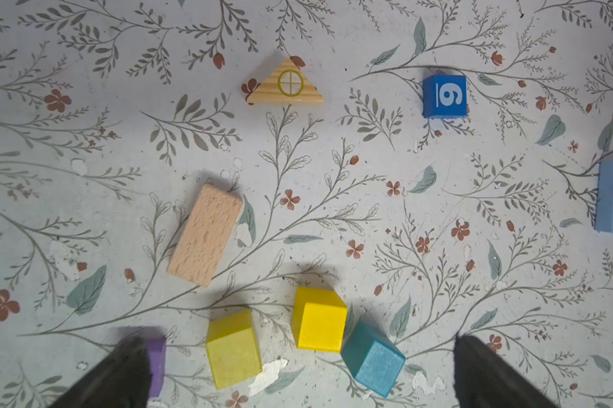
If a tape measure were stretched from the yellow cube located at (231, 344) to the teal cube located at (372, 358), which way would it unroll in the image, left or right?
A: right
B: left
A: right
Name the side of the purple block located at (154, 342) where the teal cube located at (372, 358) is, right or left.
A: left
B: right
B: right
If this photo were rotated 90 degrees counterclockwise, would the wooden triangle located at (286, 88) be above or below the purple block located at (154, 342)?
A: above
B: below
A: above
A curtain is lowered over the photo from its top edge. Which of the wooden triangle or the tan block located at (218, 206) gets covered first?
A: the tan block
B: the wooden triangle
B: the wooden triangle
